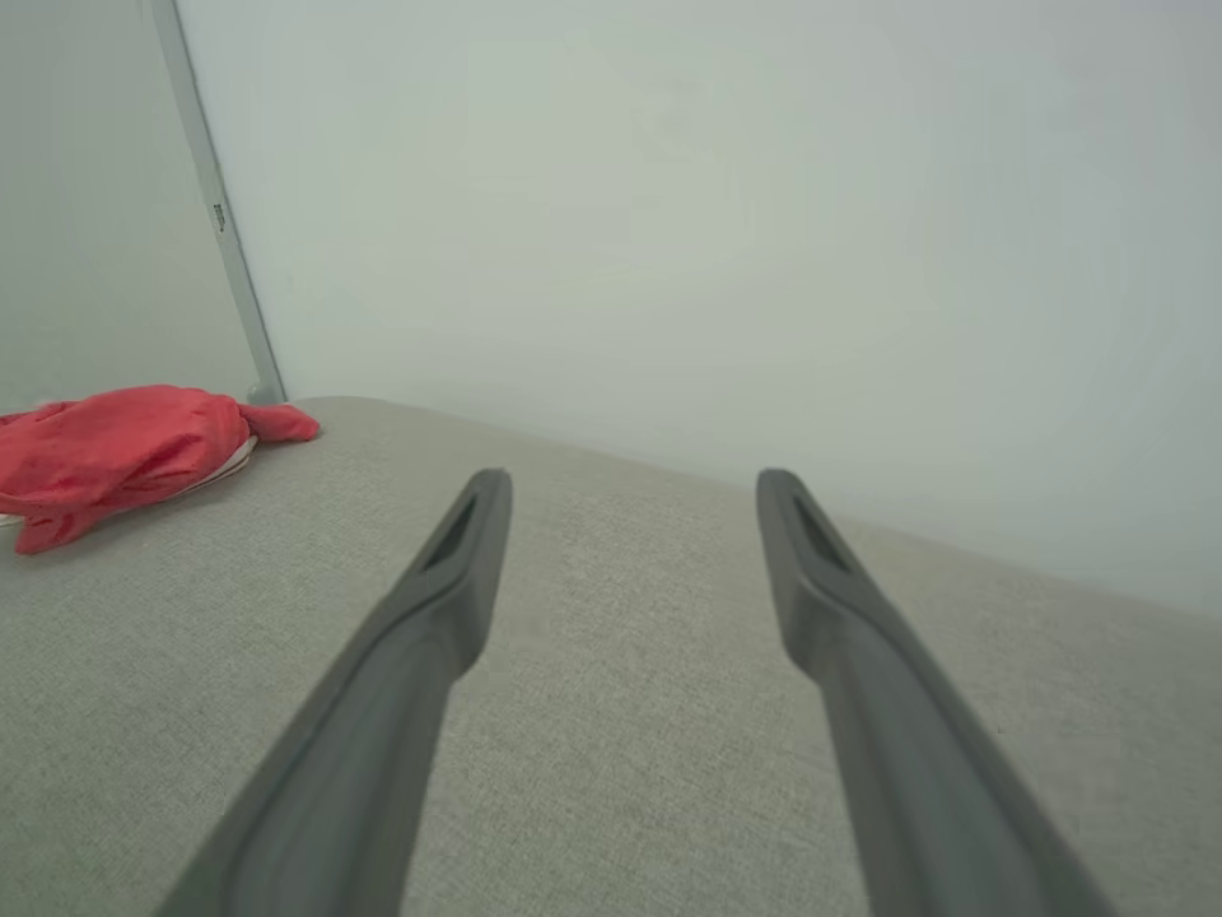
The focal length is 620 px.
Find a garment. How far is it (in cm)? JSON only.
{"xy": [68, 462], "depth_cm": 38.5}
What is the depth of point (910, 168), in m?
0.462
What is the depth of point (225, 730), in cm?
27.6
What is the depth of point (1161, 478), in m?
0.456
